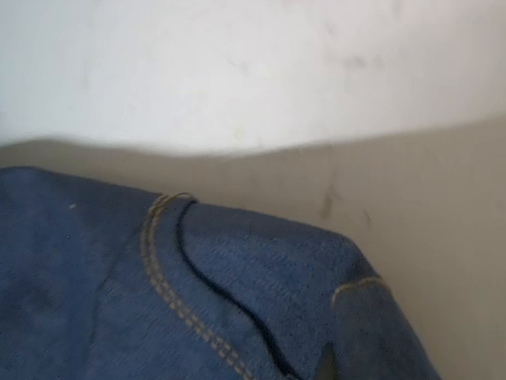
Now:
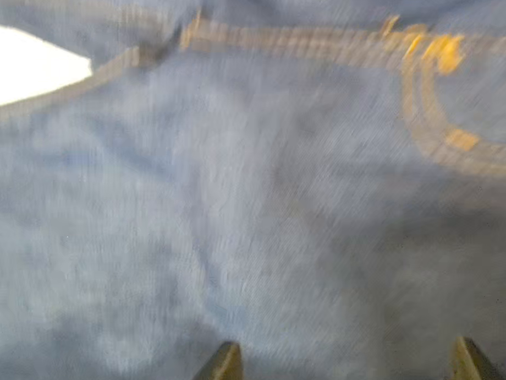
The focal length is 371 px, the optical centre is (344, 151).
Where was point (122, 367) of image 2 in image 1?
out of view
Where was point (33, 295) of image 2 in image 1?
out of view
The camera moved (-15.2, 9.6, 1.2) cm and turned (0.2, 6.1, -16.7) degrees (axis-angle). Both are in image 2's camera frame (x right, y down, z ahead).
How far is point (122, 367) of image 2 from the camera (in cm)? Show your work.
In image 1: out of view, so can't triangulate
Depth by eye ~ 16.2 cm
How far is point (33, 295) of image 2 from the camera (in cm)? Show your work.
In image 1: out of view, so can't triangulate
Depth by eye ~ 17.9 cm
